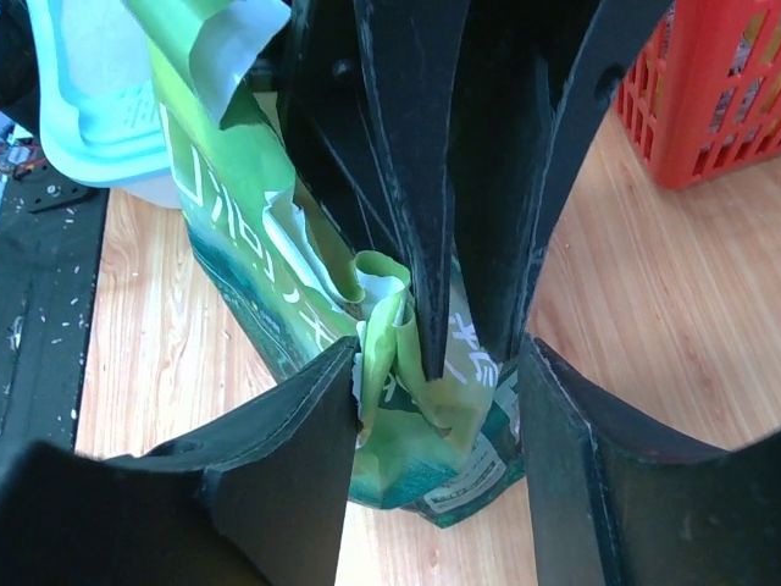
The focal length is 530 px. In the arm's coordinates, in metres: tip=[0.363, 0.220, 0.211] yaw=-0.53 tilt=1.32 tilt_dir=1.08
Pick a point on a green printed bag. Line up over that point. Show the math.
Green printed bag: at (425, 469)
Where the gripper would land: (415, 353)
Offset right in the image ~ -0.007 m
Offset up in the image ~ -0.025 m
Image right, in the arm's axes = (cos(yaw), sin(yaw)) = (cos(-0.53), sin(-0.53)) = (0.863, -0.506)
Image up, in the arm's axes = (-sin(yaw), cos(yaw)) = (0.506, 0.863)
Move = offset right * image right + offset up * image up = -0.007 * (0.863, -0.506) + (-0.025) * (0.506, 0.863) = (-0.019, -0.018) m
Goal = tip + move = (0.363, 0.220) + (-0.019, -0.018) = (0.344, 0.202) m
Distance to move = sqrt((-0.019)**2 + (-0.018)**2) = 0.026 m
Lined up before moving (within 0.02 m)? 0.026 >= 0.02, so no
